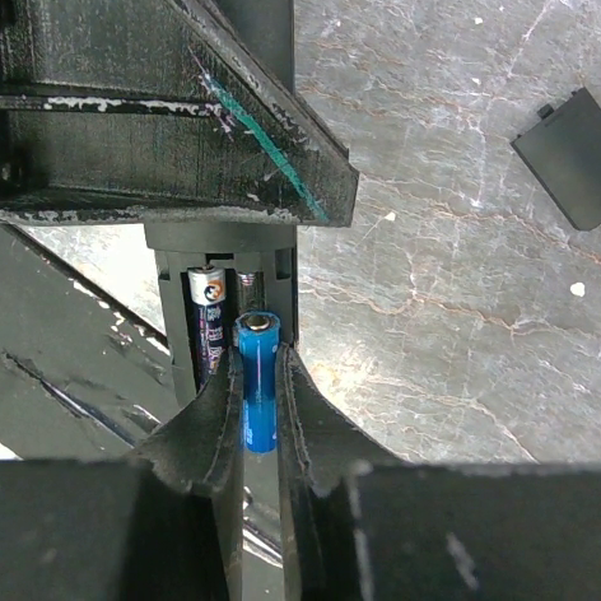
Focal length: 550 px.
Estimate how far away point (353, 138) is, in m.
0.27
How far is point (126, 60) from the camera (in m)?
0.11
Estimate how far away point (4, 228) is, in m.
0.30
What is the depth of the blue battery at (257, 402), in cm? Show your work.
Physical size ≈ 3.5 cm
Edges: (257, 312), (257, 452)
Size in the image = 452 - 312 = 140 px
Distance = focal length * physical size / size in the image = 550 * 3.5 / 140 = 13.8 cm
